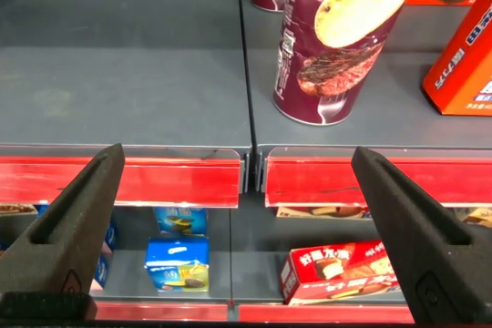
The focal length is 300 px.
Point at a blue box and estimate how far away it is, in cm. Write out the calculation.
Location: (177, 255)
Edge pixels: (145, 264), (208, 264)
Size in the image = 208 - 145 = 63 px
True size ~ 9.4 cm
Distance from the camera = focal length * true size / size in the image = 300 * 9.4 / 63 = 44.8 cm
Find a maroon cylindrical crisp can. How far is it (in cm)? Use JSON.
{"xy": [334, 30], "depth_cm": 17.5}
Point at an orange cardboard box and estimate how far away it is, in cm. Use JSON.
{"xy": [468, 78], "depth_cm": 20.8}
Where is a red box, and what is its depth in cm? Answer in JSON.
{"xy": [333, 272], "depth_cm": 45.6}
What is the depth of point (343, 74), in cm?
19.5
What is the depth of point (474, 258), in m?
0.072
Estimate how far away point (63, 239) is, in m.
0.078
